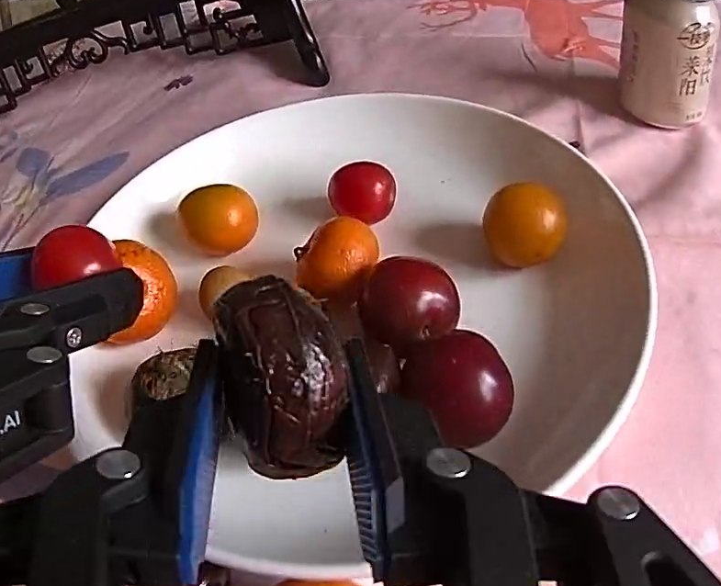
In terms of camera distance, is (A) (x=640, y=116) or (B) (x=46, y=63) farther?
(B) (x=46, y=63)

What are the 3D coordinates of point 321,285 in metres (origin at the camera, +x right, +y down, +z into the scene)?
(-0.015, -0.003, 0.223)

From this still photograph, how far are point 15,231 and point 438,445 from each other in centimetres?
33.1

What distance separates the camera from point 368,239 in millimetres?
227

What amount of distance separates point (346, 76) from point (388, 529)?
1.258ft

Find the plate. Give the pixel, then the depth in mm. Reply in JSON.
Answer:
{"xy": [596, 240], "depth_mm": 229}

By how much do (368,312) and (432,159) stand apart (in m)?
0.124

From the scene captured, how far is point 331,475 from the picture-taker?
0.193 metres

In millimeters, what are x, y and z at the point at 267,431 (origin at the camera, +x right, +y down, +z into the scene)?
(-17, 27, 105)

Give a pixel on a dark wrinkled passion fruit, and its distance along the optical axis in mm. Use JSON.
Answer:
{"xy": [284, 377], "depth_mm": 101}

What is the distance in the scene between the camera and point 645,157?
296mm

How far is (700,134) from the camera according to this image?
305mm

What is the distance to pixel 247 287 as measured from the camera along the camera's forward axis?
10.9 cm

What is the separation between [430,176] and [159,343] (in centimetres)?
16.1

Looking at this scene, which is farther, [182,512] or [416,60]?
[416,60]

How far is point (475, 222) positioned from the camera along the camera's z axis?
0.270m

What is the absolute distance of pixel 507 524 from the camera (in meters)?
0.070

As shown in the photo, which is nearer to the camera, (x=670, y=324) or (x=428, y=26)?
(x=670, y=324)

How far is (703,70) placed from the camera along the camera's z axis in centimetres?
28.0
